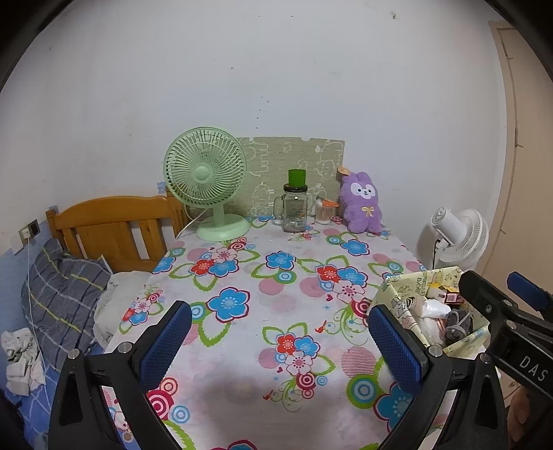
distance camera to the surface at x=181, y=176 - 47.3 centimetres.
range the surface at x=259, y=321 to the surface at x=442, y=270 - 34.8 centimetres.
lens-to-surface at x=255, y=79 distance - 54.8 centimetres.
the surface at x=142, y=132/the surface at x=114, y=257 closer to camera - The surface at x=142, y=132.
sensor-to-surface at x=442, y=270 distance - 30.5 centimetres.
farther item, the surface at x=259, y=321 vs the surface at x=346, y=397 - The surface at x=259, y=321.
d(the surface at x=142, y=132, the surface at x=255, y=79) - 44.8 centimetres.
